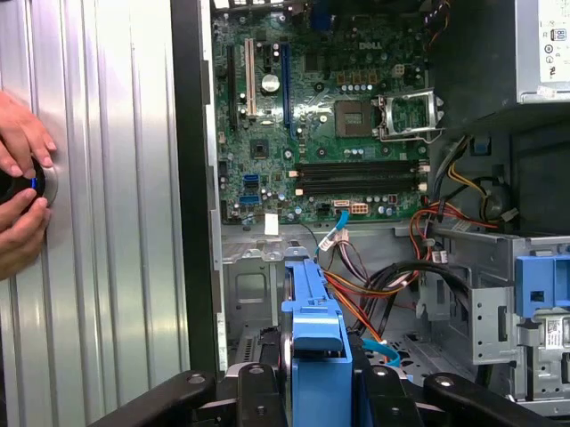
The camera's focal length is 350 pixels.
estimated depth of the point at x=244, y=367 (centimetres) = 11.2
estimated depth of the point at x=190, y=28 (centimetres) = 24.5
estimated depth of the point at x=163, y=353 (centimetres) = 42.6
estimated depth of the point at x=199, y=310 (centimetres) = 25.2
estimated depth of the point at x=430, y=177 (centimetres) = 41.7
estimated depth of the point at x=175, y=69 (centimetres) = 24.5
